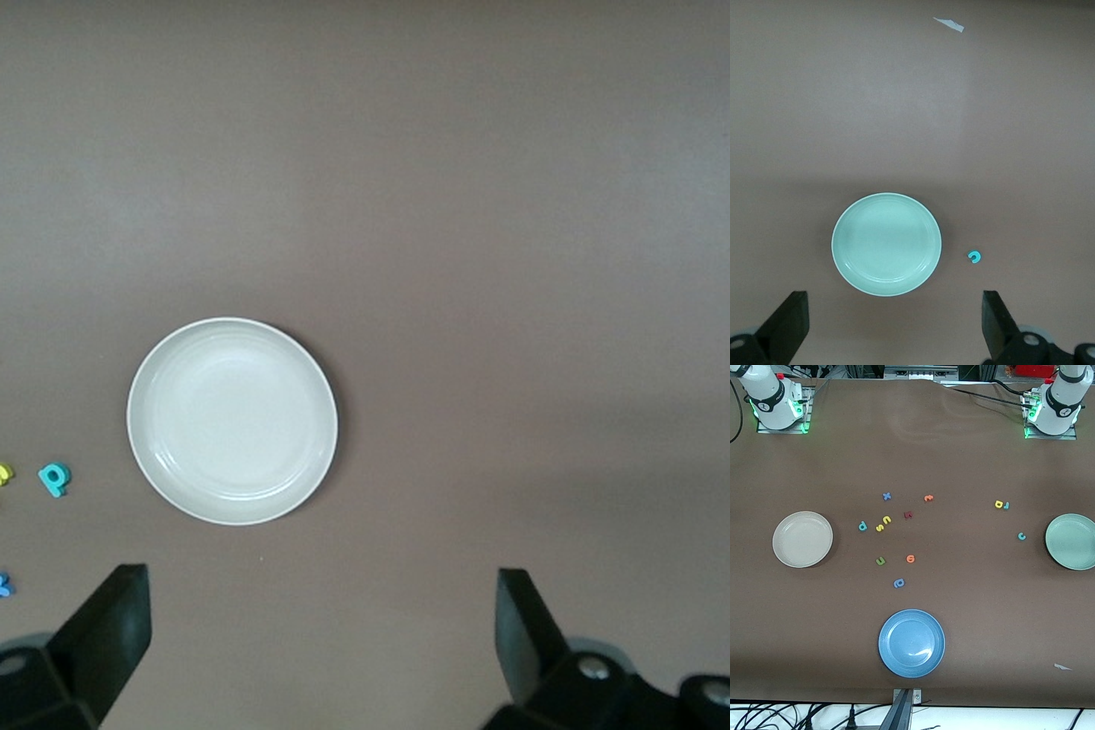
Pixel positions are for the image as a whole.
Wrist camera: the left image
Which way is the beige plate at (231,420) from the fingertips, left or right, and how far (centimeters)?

Left by 11.6 centimeters.

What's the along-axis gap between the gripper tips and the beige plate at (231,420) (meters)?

Roughly 0.403 meters.

